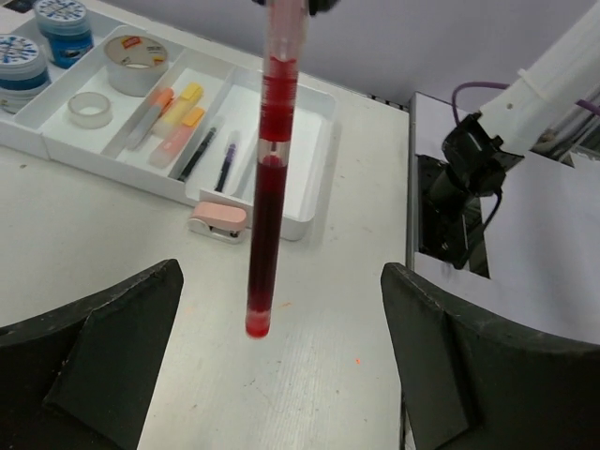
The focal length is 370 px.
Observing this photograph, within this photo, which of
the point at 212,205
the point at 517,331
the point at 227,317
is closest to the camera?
the point at 517,331

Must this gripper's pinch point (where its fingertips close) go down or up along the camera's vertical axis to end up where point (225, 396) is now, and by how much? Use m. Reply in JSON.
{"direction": "down", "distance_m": 0.140}

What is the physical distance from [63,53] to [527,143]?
616 mm

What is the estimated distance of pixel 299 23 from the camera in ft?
0.297

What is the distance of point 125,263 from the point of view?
38.9 cm

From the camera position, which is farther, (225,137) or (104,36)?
(104,36)

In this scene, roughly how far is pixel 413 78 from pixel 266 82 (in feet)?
2.317

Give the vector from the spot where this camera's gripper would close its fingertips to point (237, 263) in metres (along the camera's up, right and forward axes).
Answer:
(-0.024, -0.058, 0.275)

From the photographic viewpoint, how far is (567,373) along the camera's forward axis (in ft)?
0.158

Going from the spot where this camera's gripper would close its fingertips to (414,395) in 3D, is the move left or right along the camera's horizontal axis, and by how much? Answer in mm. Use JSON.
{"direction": "right", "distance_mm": 42}

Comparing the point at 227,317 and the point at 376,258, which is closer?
the point at 227,317

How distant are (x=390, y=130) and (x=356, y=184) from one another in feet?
0.550

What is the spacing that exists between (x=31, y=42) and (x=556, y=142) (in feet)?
2.899

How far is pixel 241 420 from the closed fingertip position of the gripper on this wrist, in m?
0.247

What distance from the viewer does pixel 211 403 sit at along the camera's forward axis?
0.336m

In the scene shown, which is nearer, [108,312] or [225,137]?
[108,312]

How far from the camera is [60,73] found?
518 millimetres

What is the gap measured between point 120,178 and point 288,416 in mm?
323

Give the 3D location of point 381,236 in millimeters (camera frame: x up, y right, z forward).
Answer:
(-11, 120, 503)

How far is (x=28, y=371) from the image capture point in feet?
0.218

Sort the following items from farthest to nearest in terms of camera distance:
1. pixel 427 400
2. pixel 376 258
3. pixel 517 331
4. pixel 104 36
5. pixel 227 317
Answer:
pixel 104 36, pixel 376 258, pixel 227 317, pixel 427 400, pixel 517 331

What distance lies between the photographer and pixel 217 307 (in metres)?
0.388

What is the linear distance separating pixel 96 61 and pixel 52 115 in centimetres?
11.4

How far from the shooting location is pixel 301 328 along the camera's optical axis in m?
0.399

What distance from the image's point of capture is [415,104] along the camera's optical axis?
71.1 cm

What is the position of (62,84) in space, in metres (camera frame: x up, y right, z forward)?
(0.186, -0.298, 0.471)

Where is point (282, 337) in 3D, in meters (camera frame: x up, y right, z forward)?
(-0.115, -0.011, 0.388)
